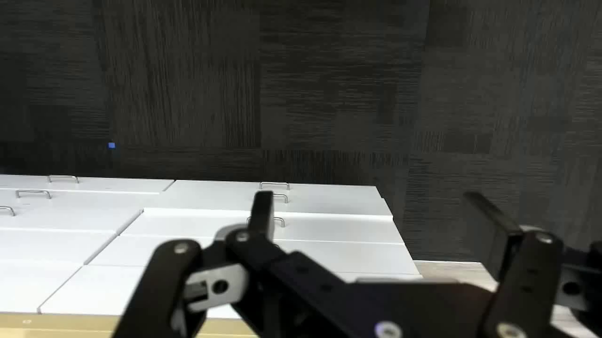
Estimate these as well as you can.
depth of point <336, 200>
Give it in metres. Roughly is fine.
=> 1.2 m
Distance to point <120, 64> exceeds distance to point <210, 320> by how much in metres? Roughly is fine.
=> 0.8 m
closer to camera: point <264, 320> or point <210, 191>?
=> point <264, 320>
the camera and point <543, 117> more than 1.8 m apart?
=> no
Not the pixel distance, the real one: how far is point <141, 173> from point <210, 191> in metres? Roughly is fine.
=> 0.5 m
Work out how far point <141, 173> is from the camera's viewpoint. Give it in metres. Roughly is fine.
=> 1.6 m
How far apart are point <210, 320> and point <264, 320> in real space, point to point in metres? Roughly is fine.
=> 0.6 m
